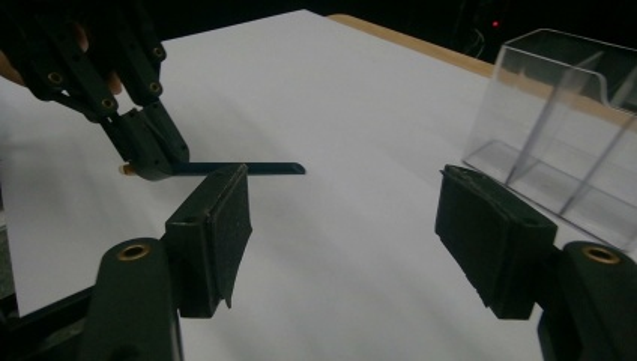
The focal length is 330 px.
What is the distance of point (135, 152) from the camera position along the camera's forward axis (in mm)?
171

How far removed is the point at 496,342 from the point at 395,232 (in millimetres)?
85

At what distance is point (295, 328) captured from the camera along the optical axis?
0.177m

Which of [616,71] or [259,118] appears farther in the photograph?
[259,118]

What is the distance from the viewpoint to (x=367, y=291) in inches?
7.66

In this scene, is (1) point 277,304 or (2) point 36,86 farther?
(1) point 277,304

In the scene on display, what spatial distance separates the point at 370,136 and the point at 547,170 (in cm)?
14.6

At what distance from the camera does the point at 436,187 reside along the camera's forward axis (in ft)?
0.860

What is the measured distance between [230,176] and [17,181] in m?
0.273

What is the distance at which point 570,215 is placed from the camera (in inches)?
8.95

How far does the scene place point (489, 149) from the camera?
0.258 m

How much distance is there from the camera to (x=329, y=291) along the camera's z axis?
19.5 cm

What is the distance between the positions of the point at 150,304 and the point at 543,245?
0.255ft

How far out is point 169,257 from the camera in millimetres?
69

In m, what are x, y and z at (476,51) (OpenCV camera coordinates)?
(0.876, -0.706, 1.789)

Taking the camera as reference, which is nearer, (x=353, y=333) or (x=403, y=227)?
(x=353, y=333)

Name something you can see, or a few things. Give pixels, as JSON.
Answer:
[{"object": "clear plastic organizer", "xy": [564, 113]}, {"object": "pencil", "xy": [253, 167]}]

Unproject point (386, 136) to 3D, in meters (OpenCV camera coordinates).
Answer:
(0.066, -0.042, 0.315)
